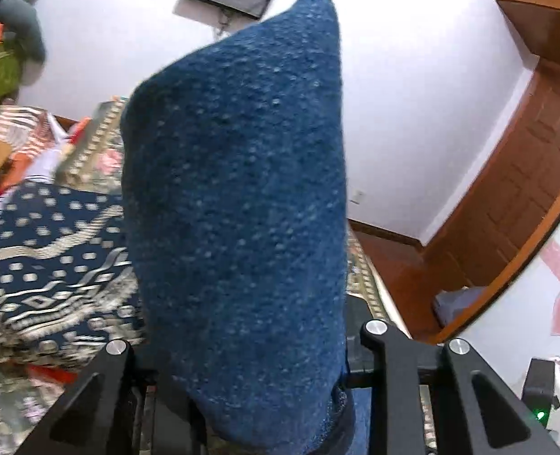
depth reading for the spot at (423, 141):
1.57 m
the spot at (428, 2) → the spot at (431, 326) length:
1.89 m
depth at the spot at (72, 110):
1.06 m
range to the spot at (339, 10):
1.01 m
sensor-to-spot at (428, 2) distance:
0.97 m
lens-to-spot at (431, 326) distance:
1.44 m
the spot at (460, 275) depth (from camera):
1.71 m
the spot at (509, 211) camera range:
1.42 m
